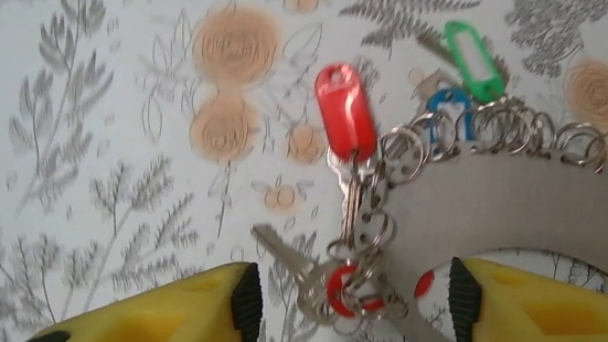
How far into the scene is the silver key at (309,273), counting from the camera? around 18.8 centimeters
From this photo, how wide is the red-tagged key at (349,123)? around 2.3 centimeters
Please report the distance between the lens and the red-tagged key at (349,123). around 19.8 centimeters
